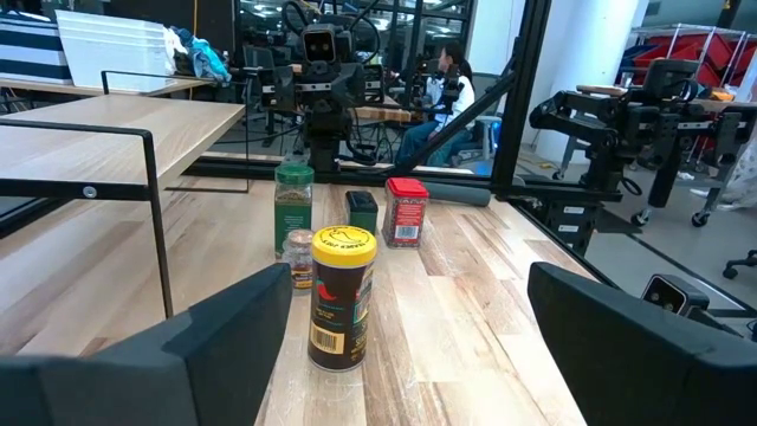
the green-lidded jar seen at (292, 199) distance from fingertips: 35.1 cm
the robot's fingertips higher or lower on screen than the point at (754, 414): higher
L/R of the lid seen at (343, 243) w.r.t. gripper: left
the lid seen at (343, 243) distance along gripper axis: 16.2 cm
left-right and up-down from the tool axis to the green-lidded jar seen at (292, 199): left: 11.3 cm, down: 7.6 cm
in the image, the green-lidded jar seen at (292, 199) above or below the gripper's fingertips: above
